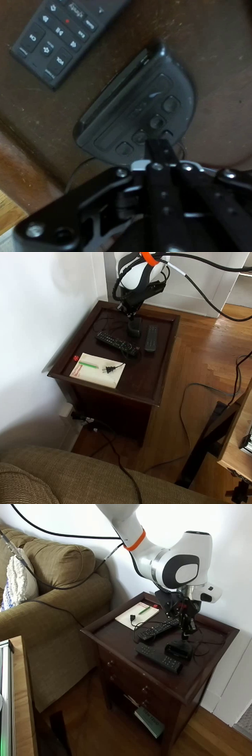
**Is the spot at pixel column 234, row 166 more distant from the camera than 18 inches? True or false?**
false

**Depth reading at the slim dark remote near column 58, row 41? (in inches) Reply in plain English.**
The camera is 7.1 inches from the slim dark remote near column 58, row 41.

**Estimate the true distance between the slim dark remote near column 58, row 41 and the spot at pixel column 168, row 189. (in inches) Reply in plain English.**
Close to 5.2 inches.

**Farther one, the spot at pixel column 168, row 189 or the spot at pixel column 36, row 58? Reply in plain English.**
It would be the spot at pixel column 36, row 58.

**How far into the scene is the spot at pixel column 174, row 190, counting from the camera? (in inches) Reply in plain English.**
It's roughly 4.0 inches from the lens.

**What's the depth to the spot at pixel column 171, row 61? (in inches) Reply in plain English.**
Approximately 6.5 inches.

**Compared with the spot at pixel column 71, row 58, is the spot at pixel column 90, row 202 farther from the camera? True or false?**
false

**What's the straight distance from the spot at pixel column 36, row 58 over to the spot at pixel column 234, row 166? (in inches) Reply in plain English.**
roughly 7.6 inches

